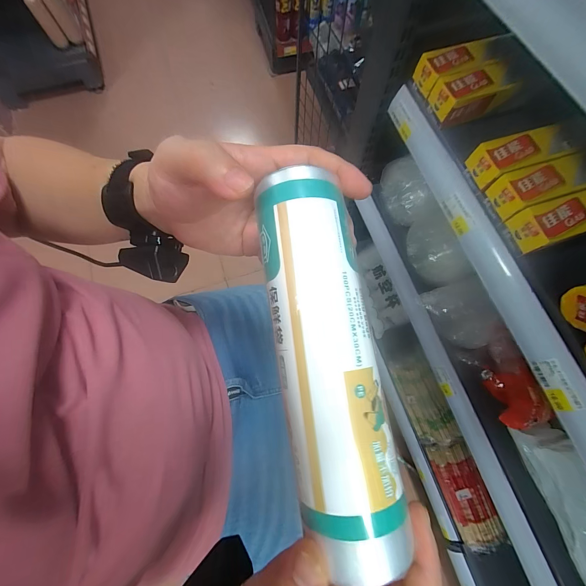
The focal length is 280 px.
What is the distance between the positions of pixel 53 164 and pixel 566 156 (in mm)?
559

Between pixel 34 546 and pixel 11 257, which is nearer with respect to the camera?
pixel 34 546

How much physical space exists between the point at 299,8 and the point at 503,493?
1.787 metres

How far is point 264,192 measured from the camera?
0.162 meters

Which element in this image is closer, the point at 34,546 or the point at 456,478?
the point at 34,546

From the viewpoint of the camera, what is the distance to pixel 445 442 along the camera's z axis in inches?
28.54

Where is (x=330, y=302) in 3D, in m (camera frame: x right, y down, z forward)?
(0.019, 0.005, 0.145)

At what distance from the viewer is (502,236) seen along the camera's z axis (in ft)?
1.176

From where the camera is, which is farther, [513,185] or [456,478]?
[456,478]

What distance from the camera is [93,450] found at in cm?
20.9

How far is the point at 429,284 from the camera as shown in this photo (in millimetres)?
562

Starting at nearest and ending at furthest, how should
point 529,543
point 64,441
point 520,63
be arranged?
point 64,441, point 520,63, point 529,543

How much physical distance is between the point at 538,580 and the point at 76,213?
87.9 centimetres

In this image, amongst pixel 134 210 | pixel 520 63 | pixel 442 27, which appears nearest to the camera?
pixel 134 210

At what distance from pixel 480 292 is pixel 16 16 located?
1.886m

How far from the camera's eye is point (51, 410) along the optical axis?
7.75 inches

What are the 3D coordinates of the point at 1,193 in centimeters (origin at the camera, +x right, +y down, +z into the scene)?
(-24.8, -8.4, 23.8)

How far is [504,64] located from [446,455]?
855 millimetres

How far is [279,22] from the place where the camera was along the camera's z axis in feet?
4.211

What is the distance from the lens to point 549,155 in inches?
13.50

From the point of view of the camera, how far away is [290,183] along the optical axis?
156 mm

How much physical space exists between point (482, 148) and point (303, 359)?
1.224 feet

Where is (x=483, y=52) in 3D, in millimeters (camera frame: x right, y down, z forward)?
(275, -346, 403)
